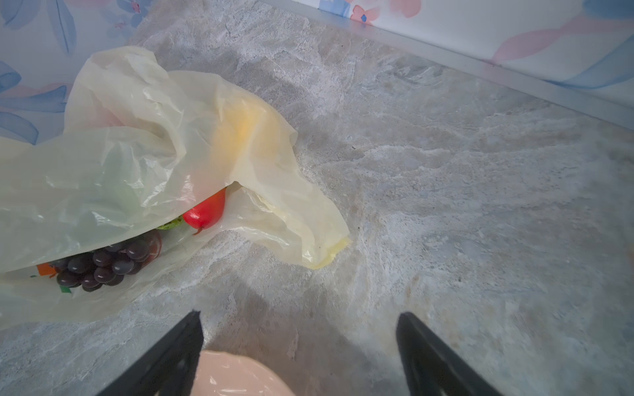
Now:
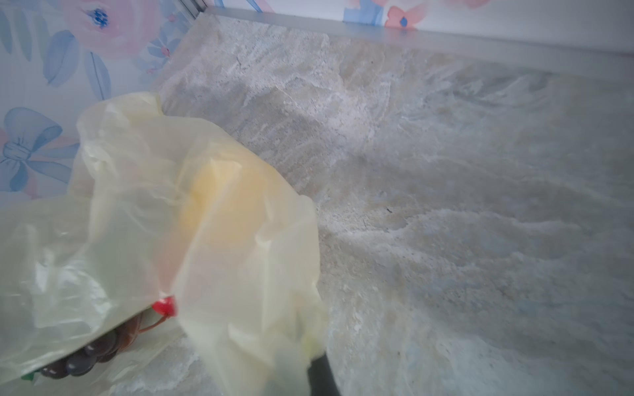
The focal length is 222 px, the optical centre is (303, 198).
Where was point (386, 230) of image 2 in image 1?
[352, 159]
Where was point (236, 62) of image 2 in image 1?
[225, 30]
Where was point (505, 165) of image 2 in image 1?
[419, 119]
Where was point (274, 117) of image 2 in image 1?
[265, 81]
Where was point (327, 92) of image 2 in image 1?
[309, 65]
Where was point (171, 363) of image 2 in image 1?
[192, 267]
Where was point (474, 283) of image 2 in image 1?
[399, 184]
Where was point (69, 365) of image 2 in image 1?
[110, 268]
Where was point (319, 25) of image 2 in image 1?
[299, 9]
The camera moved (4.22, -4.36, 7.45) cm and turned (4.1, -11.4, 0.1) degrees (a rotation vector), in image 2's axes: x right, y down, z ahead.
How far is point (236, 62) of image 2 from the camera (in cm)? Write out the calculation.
Match in image 1: (225, 30)
Lens distortion: small, but non-square pixels can throw off triangulation
Estimated depth ≈ 31.1 cm
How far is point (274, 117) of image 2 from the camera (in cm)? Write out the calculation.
Match in image 1: (265, 81)
Lens distortion: small, but non-square pixels can throw off triangulation
Estimated depth ≈ 24.5 cm
